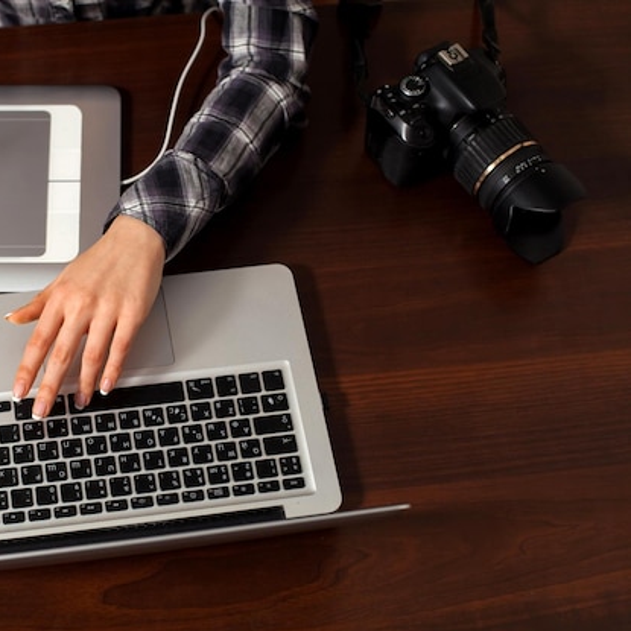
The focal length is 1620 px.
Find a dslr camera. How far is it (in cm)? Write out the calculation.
Location: (472, 146)
Endpoints: (400, 81), (563, 236)
Apparent span = √((563 - 400)² + (236 - 81)²) = 225 px
Real span ≈ 18.0 cm
Distance from the camera = focal length × real span / apparent span = 1620 × 18.0 / 225 = 129.6 cm
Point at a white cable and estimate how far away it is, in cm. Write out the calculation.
Location: (177, 96)
Endpoints: (130, 184), (213, 6)
Apparent span = √((213 - 130)² + (184 - 6)²) = 196 px
Real span ≈ 17.2 cm
Distance from the camera = focal length × real span / apparent span = 1620 × 17.2 / 196 = 142.2 cm
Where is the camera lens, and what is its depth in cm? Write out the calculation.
Location: (514, 183)
Endpoints: (469, 117), (560, 250)
Apparent span = √((560 - 469)² + (250 - 117)²) = 161 px
Real span ≈ 12.8 cm
Distance from the camera = focal length × real span / apparent span = 1620 × 12.8 / 161 = 128.8 cm
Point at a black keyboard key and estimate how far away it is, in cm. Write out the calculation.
Location: (136, 397)
Endpoints: (72, 402), (183, 390)
Apparent span = √((183 - 72)² + (402 - 390)²) = 112 px
Real span ≈ 8.6 cm
Distance from the camera = focal length × real span / apparent span = 1620 × 8.6 / 112 = 124.4 cm
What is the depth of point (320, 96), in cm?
140.7
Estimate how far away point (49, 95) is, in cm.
138.9
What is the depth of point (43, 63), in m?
1.419
